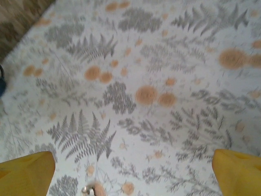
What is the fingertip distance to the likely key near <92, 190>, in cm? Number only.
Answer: 21.3
